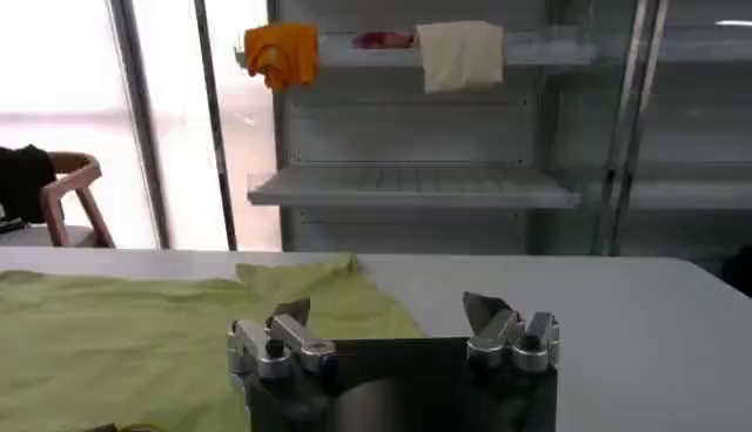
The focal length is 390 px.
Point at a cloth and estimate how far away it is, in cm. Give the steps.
Position in the image: (463, 44)
Opposite edges: (422, 59), (502, 52)
Apparent size = √((502 − 422)² + (59 − 52)²) = 80 px
Real size ≈ 19.1 cm
Depth = focal length × real size ÷ apparent size = 390 × 19.1 ÷ 80 = 93.1 cm
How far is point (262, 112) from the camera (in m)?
1.57
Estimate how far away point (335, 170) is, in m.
1.30
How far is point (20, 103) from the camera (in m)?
1.73
